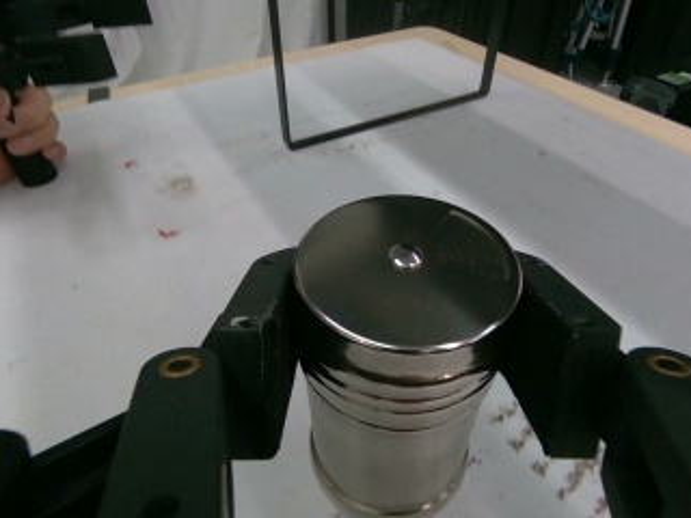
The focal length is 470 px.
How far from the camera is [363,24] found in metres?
1.794

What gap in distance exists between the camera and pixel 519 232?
0.917ft

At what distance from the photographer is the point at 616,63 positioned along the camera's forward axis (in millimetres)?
2090

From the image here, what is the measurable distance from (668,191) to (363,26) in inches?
67.69

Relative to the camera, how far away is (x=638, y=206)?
29.7 cm

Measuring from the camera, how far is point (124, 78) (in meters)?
1.519

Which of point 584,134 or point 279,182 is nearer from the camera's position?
point 279,182

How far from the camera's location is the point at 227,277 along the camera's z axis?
255 mm

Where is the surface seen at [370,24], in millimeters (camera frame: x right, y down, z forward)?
(97, -905, 1803)

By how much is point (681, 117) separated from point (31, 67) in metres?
1.570

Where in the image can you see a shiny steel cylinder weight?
(407, 348)

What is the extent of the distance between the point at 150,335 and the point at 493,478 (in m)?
0.164

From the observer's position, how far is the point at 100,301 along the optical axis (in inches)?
9.59

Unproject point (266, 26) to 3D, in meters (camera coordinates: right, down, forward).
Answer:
(-0.270, -0.798, 1.608)

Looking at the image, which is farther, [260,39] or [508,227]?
[260,39]

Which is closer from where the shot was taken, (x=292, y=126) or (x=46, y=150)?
(x=46, y=150)

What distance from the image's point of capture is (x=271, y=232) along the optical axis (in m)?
0.282

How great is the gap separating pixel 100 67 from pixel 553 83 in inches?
17.10
